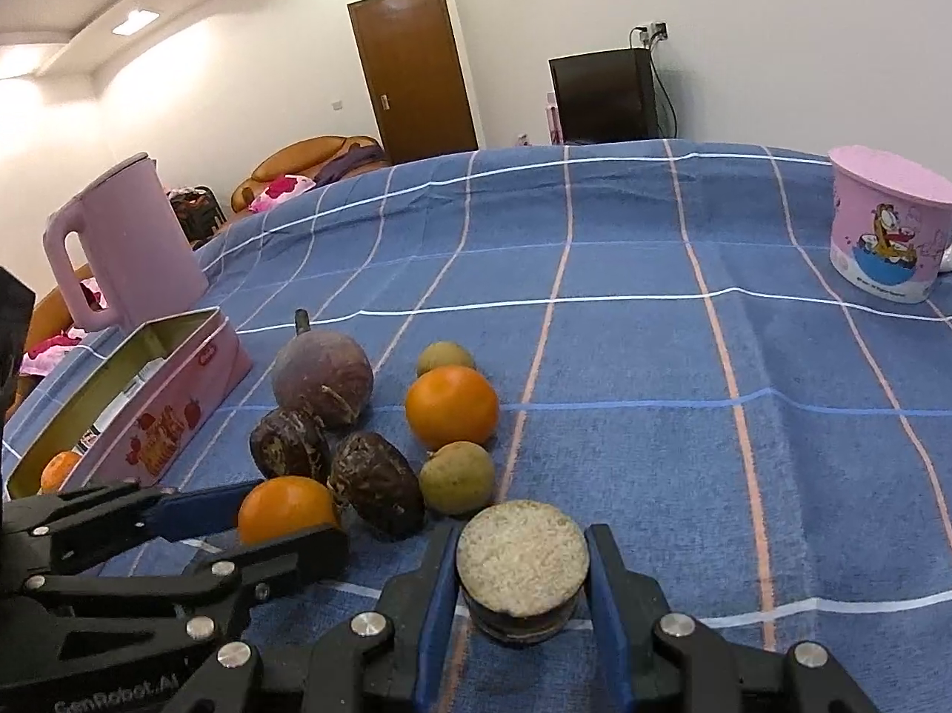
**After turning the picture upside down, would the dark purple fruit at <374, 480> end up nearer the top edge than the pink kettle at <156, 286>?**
Yes

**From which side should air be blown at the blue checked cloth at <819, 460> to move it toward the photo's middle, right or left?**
Right

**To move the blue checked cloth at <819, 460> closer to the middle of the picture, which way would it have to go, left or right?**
Left

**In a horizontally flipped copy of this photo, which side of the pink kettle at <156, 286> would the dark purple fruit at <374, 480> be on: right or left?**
Left

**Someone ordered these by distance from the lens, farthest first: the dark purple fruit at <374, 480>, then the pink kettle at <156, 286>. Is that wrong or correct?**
Wrong

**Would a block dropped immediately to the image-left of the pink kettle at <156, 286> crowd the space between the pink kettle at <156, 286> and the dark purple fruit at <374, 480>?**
No

